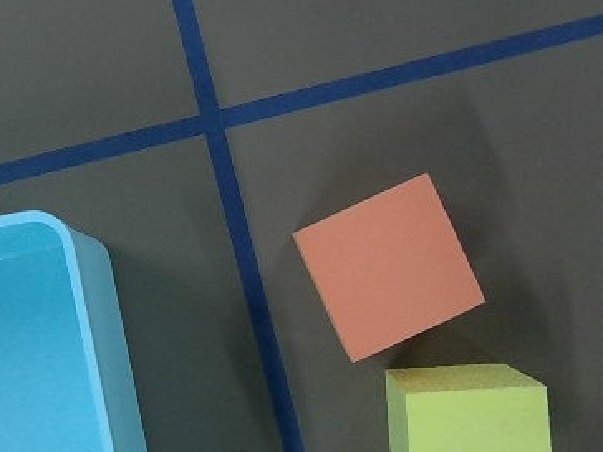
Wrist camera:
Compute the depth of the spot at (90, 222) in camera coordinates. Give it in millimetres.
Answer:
384
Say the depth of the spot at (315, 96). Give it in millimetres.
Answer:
388
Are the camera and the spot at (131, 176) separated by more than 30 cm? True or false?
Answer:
True.
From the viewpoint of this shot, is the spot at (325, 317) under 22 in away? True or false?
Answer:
True.
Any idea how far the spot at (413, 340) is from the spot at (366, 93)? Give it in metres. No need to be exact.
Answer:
0.13
